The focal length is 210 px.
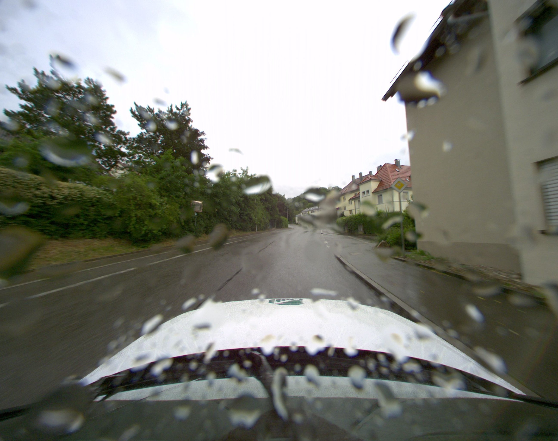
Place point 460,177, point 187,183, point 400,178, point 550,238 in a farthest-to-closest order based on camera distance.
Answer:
point 187,183
point 400,178
point 460,177
point 550,238

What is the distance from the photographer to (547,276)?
11.9 ft

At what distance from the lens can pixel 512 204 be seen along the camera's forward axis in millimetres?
4131

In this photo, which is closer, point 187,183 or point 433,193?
point 433,193

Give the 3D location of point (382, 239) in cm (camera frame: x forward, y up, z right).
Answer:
(1094, -102, 520)

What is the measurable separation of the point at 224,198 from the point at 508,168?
65.7 ft

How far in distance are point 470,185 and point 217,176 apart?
1943 centimetres

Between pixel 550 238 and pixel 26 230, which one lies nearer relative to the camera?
pixel 550 238

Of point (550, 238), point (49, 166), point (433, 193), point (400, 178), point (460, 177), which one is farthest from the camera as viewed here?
point (49, 166)

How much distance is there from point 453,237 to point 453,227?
0.27 meters

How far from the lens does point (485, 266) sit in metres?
5.13

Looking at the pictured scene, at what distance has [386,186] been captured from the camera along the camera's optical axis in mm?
30382

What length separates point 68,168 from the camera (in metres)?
10.5

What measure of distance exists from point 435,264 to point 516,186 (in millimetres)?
2594

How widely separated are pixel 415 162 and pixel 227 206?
18985 millimetres

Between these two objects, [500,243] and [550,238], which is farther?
[500,243]

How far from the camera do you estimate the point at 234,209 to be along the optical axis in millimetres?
22737

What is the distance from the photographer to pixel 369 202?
32.5m

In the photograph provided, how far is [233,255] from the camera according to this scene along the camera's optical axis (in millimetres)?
9559

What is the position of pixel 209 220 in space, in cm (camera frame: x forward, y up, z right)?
(2007, -11, -709)

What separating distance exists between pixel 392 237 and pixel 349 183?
188 ft

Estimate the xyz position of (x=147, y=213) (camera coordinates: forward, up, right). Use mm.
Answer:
(12067, 322, -7837)

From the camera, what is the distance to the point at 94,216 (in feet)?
33.0
